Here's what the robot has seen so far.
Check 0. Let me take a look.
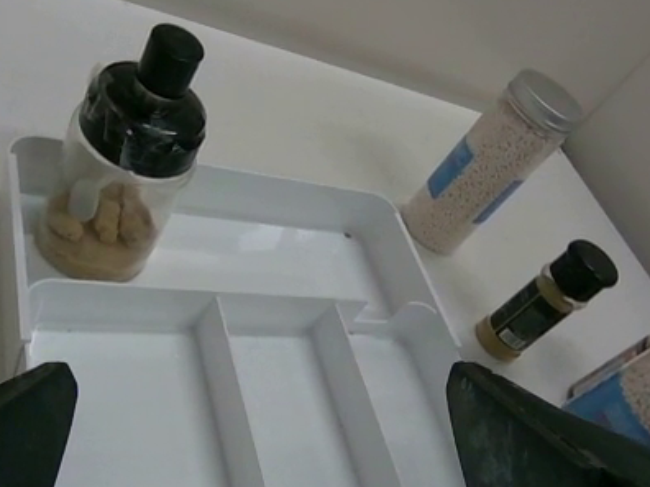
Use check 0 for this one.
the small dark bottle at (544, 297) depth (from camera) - 45.2 cm.
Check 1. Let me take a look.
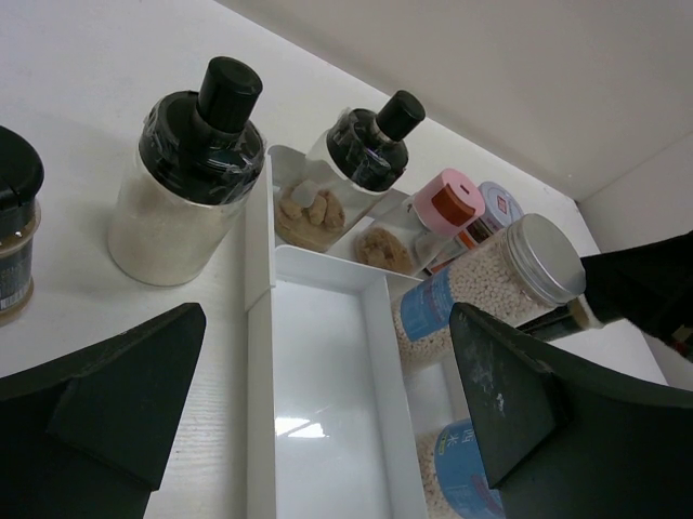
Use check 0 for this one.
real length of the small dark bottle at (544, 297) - 11.0 cm.
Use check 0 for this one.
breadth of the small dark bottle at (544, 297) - 3.3 cm.
